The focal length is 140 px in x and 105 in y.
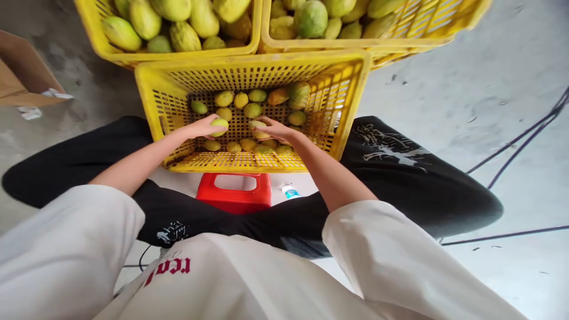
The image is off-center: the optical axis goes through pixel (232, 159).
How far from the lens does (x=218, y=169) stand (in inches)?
16.23

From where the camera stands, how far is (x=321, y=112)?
41.9cm

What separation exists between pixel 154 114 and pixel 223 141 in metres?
0.299

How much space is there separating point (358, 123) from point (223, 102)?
424 mm

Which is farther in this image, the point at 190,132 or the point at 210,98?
the point at 210,98

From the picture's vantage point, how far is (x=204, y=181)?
524mm

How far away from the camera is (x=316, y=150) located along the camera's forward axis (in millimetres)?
271

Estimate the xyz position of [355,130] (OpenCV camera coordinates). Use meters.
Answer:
(0.348, -0.111, 0.392)

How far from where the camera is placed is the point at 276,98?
474 millimetres

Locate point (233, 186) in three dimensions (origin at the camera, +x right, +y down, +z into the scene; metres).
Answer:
(0.006, 0.176, 0.709)

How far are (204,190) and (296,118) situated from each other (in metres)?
0.469

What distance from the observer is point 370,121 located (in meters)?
0.376

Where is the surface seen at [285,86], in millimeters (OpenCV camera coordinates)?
(169, -315, 443)

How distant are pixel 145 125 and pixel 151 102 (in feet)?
0.276

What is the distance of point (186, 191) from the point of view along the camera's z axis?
0.739 meters

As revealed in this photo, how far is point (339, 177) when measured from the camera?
0.679ft

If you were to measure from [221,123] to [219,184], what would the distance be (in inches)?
17.67

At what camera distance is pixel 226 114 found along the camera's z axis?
505 mm

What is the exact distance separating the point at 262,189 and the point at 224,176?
270 mm
